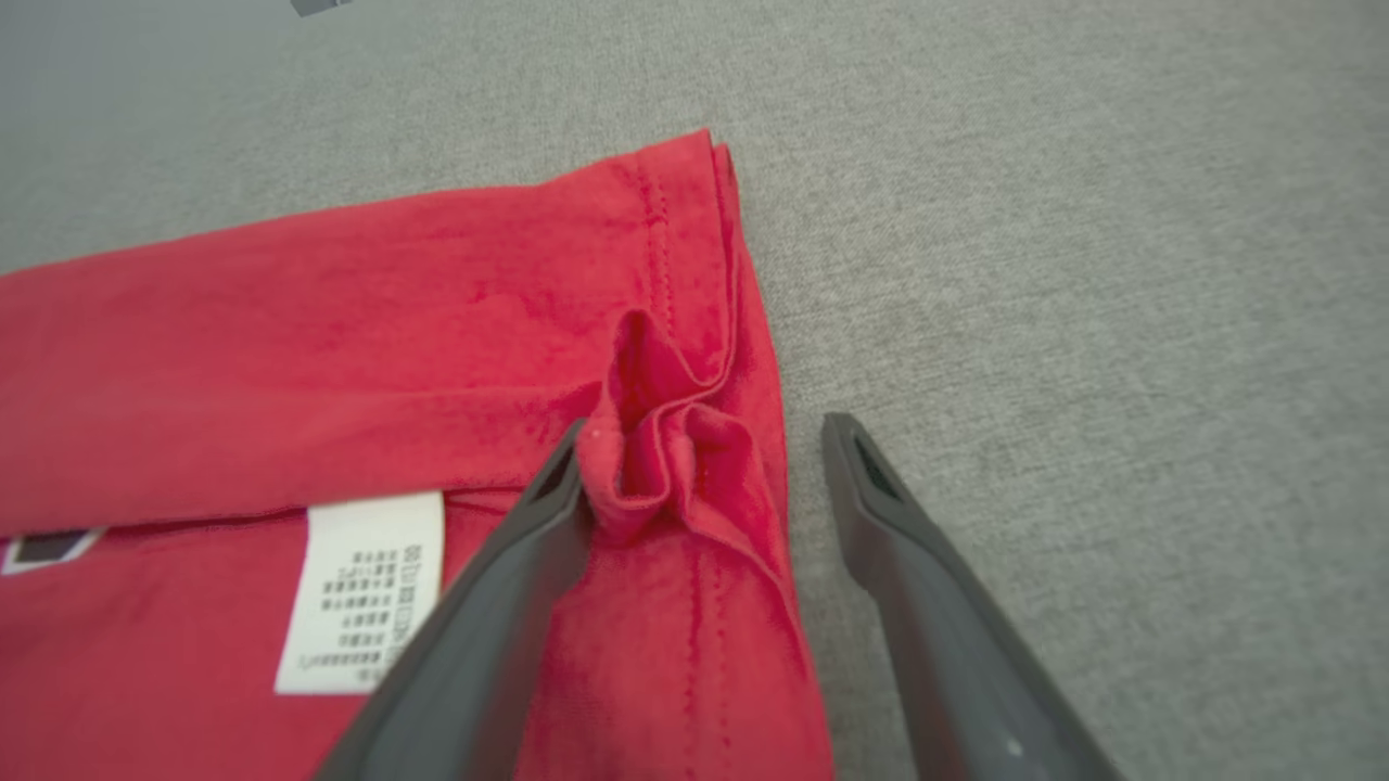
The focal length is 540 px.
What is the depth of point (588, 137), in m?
0.152
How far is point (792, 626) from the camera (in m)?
0.084
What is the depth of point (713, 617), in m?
0.087
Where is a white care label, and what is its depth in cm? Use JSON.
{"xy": [364, 591], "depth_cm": 9.3}
